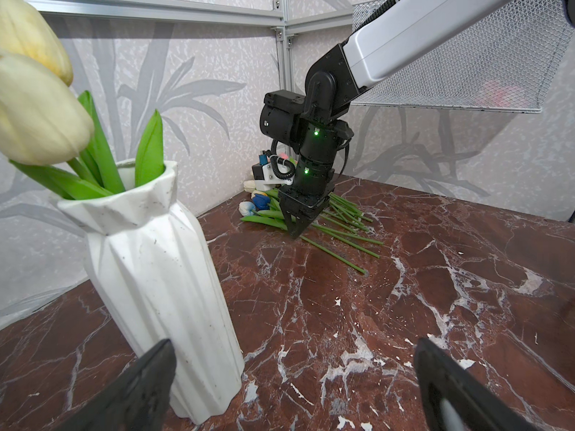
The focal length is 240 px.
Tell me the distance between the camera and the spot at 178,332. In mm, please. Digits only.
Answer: 188
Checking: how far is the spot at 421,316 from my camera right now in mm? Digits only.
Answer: 327
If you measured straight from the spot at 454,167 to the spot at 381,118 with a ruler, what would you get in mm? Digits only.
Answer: 218
